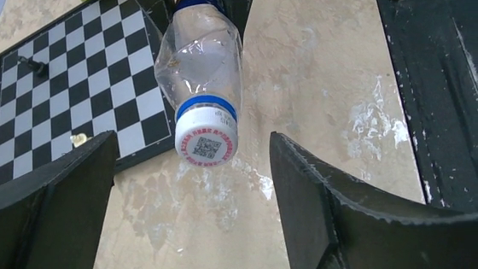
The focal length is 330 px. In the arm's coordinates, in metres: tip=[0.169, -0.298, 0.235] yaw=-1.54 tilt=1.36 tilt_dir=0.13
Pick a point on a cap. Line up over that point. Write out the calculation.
Cap: pixel (205, 140)
Spot straight below the gripper: (194, 143)
Gap right in the picture: about 0.004 m
Gap up in the picture: about 0.002 m
Picture right, in the arm's axes = (cos(yaw), sin(yaw)) = (cos(-1.54), sin(-1.54)) = (0.031, -1.000)
Picture up, in the arm's axes = (-sin(yaw), cos(yaw)) = (1.000, 0.031)
Move = gap right * picture right + gap up * picture up = 0.004 * (0.031, -1.000) + 0.002 * (1.000, 0.031) = (0.002, -0.004) m
New position = tip + move = (0.169, -0.298) + (0.002, -0.004) = (0.171, -0.302) m
Length of the move = sqrt(0.002^2 + (-0.004)^2) = 0.004 m
Already lined up (within 0.02 m)? 0.004 < 0.02, so yes
